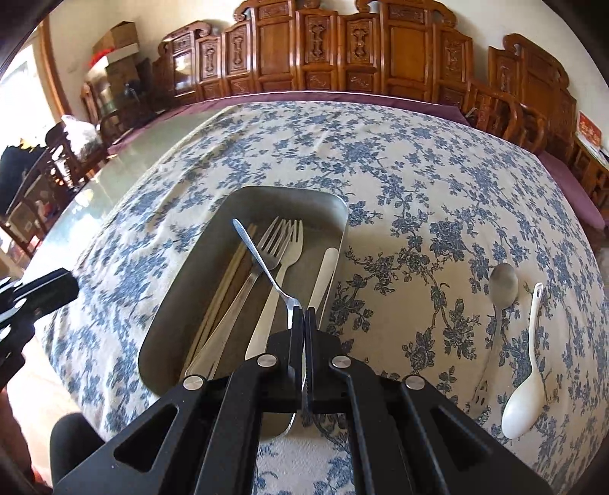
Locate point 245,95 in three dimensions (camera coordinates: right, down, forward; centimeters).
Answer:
(-33.0, -92.5, 108.2)

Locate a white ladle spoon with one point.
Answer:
[525, 385]

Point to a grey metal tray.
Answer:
(183, 289)

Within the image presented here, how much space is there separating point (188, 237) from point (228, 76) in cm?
138.4

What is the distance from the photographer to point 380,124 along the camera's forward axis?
42.9cm

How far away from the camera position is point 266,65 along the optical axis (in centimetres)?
98.6

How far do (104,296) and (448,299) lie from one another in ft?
1.339

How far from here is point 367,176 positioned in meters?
0.311

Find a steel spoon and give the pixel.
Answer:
(246,237)

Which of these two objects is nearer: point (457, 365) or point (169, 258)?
point (457, 365)

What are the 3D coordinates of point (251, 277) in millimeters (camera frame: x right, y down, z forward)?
(-51, 20, 226)

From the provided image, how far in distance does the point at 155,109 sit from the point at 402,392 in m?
2.062

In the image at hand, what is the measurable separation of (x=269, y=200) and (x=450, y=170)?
1.003ft

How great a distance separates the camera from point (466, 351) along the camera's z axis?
160mm

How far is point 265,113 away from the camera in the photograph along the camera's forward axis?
496 millimetres

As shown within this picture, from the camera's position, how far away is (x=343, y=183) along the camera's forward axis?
0.305 m

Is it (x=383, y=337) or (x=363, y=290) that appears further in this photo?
(x=363, y=290)

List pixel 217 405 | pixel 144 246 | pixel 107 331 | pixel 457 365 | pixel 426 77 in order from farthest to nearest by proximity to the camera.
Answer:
pixel 426 77
pixel 144 246
pixel 107 331
pixel 457 365
pixel 217 405

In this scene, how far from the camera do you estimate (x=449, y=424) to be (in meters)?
0.046

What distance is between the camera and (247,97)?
105.3 cm
